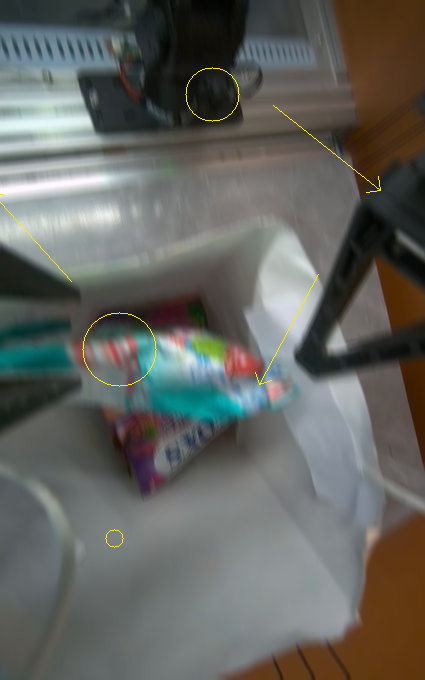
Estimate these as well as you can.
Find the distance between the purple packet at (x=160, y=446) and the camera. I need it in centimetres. 25.2 centimetres
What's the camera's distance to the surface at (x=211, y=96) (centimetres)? 36.6 centimetres
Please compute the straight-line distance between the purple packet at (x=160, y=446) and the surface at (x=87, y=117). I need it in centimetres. 40.7 centimetres
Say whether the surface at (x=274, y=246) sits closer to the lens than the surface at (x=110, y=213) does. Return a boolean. True
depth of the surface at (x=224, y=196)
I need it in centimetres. 39.2 centimetres
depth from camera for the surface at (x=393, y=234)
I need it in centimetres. 8.5 centimetres
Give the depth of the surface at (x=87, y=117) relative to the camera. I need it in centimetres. 33.3 centimetres
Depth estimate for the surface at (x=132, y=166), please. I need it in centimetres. 35.5 centimetres
